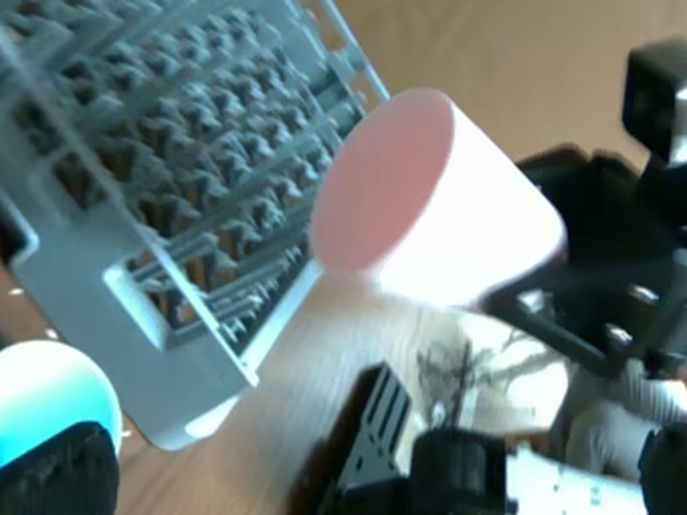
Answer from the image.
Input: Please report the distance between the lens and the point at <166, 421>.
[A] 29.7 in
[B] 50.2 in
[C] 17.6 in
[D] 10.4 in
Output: C
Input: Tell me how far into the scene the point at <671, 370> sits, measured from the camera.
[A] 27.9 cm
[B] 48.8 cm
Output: A
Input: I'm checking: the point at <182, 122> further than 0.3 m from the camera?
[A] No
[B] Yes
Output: B
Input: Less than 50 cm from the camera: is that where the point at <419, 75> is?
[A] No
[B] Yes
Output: A
